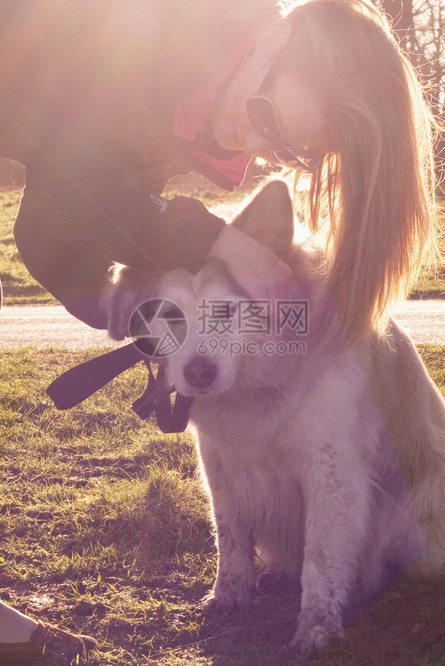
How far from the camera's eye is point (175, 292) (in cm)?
282

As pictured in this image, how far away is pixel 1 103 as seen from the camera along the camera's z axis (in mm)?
2456

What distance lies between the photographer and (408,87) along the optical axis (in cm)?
260

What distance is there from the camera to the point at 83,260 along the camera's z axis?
239 centimetres

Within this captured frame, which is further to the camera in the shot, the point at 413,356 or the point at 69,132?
the point at 413,356

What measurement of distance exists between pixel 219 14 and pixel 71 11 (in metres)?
0.52

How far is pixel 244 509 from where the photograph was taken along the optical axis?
3274 mm

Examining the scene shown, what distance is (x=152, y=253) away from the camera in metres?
2.38

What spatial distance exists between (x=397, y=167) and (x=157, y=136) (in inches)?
31.0

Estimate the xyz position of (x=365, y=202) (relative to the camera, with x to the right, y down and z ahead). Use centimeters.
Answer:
(46, -43, 255)

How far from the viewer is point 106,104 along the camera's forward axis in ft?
7.69

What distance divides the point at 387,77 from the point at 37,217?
47.9 inches

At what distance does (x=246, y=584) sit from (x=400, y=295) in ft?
4.53

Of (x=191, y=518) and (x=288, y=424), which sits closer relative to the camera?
(x=288, y=424)

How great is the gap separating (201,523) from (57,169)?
2.28 m

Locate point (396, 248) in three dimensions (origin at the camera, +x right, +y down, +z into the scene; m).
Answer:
(0.59, -0.29, 2.65)

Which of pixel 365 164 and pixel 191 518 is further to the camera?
pixel 191 518

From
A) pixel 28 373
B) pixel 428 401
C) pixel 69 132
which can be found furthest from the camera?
pixel 28 373

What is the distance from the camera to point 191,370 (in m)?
2.84

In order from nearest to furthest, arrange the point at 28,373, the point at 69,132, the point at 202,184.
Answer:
the point at 69,132 < the point at 28,373 < the point at 202,184

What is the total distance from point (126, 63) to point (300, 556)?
2.14m

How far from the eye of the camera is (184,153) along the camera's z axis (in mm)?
2746

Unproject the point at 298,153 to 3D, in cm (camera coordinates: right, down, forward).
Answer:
(26, -62, 269)
